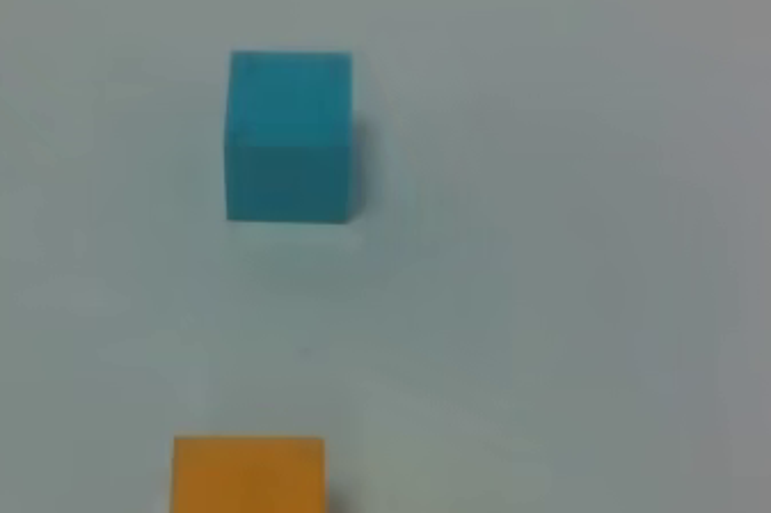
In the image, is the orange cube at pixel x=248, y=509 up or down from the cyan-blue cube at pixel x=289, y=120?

down

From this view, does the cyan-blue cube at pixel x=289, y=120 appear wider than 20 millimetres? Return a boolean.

true

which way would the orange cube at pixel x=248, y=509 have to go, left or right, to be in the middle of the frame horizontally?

right

